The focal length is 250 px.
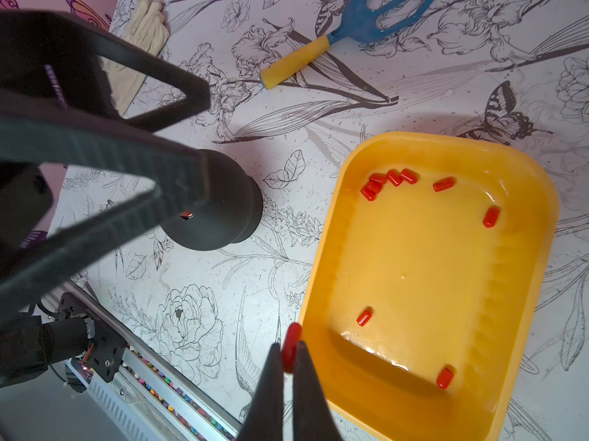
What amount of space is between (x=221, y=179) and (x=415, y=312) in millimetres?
247

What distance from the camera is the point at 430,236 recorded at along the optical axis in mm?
272

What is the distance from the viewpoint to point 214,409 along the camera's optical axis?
34.8 cm

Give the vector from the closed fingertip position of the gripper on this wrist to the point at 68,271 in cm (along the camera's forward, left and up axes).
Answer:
(-2.6, 6.3, 3.5)

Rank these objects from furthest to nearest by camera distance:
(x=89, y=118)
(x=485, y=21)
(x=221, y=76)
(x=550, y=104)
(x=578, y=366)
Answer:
(x=221, y=76) → (x=485, y=21) → (x=550, y=104) → (x=578, y=366) → (x=89, y=118)

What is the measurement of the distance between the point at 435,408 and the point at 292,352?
0.788 feet

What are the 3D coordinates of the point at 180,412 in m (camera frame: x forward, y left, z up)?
(0.367, 0.168, -0.264)

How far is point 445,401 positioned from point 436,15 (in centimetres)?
39.0

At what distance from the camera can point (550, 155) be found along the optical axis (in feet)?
0.80

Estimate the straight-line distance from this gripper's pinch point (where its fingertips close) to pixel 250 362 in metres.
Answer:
0.28

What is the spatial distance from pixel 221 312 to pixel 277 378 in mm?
313

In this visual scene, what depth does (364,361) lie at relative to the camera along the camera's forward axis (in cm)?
28.0

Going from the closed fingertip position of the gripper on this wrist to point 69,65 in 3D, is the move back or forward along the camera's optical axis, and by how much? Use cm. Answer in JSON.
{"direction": "forward", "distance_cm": 2.9}

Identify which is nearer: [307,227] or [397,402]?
[397,402]

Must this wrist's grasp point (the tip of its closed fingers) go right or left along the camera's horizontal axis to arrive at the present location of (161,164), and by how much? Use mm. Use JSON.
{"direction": "left", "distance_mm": 34}

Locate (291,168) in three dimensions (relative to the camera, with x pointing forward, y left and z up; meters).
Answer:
(0.342, 0.005, 0.067)

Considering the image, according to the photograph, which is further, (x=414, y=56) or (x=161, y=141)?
(x=414, y=56)

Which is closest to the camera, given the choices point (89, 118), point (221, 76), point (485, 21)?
point (89, 118)

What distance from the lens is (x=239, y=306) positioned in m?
0.35

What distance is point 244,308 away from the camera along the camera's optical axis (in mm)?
347

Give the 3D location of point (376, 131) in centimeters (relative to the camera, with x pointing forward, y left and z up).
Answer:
(30.5, -10.0, 10.2)

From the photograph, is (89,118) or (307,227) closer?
(89,118)

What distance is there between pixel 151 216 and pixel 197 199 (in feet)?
0.05

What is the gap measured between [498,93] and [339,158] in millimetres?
173

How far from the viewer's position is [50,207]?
11.0 cm

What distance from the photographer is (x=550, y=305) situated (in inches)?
9.22

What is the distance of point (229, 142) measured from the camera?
38.4 centimetres
